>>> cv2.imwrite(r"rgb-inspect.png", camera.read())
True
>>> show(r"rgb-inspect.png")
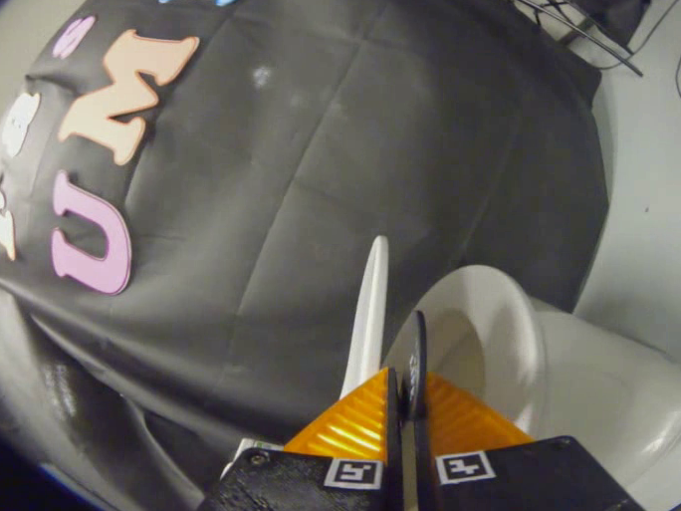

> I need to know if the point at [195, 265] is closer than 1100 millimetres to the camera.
yes
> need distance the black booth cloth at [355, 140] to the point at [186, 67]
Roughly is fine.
around 449 millimetres
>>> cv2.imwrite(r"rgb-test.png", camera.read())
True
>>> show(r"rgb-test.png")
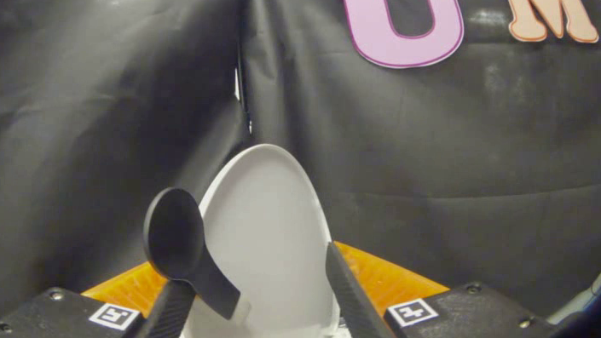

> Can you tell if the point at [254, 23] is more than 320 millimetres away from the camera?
yes
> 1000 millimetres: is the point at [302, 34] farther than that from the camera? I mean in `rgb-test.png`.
no
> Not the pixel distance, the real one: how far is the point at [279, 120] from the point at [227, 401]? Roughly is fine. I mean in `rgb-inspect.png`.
around 670 millimetres
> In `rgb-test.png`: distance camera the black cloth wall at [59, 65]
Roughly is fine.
around 248 millimetres
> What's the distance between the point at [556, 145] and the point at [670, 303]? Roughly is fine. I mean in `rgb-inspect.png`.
around 413 millimetres
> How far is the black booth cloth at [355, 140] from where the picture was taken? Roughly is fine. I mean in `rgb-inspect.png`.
around 497 millimetres
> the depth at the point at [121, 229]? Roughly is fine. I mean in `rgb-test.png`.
around 323 millimetres
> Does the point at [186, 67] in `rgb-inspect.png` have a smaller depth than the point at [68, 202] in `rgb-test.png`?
no
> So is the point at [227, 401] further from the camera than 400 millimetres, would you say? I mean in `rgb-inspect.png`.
yes
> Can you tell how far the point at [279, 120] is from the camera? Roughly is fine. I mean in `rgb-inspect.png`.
around 509 millimetres
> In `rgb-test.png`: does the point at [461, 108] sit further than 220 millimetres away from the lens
yes
